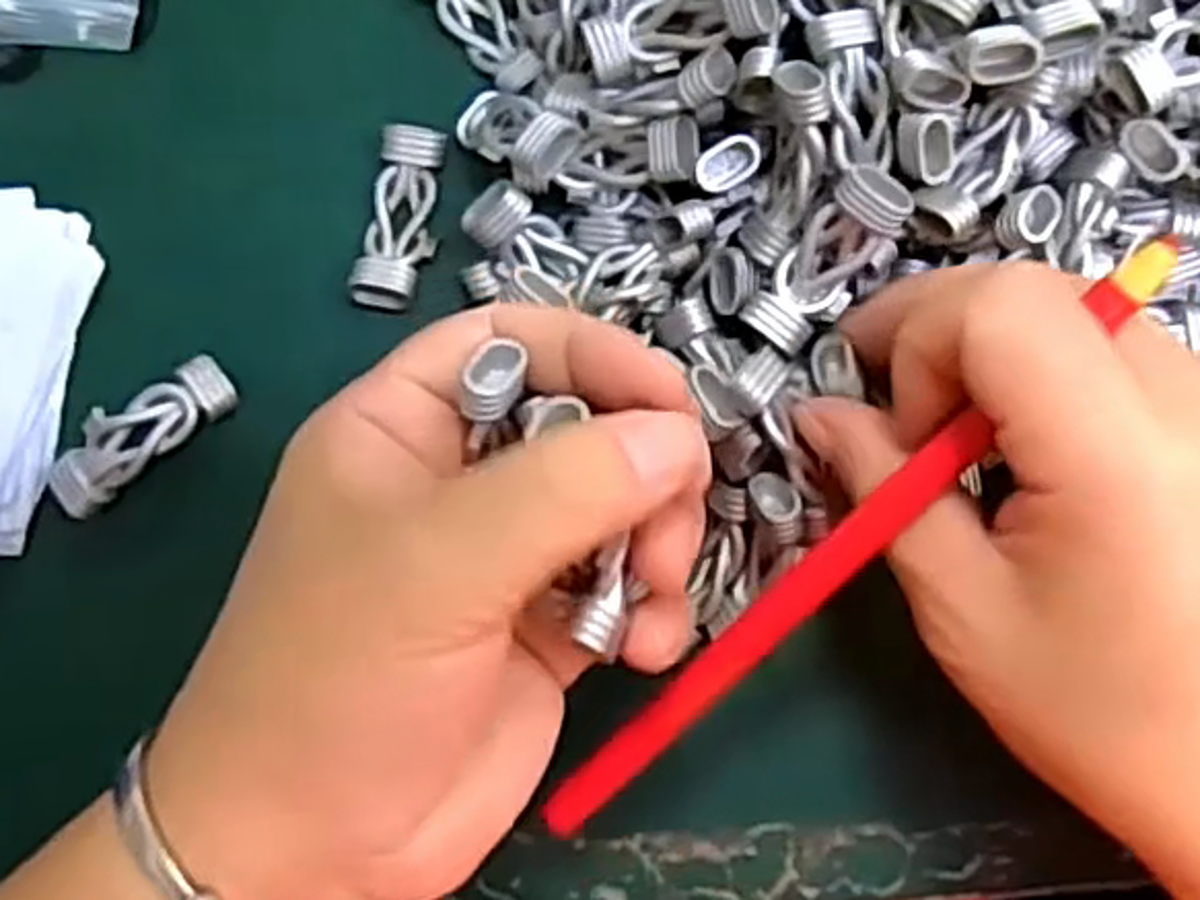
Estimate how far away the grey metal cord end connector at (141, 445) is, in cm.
28.8
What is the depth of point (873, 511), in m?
0.236
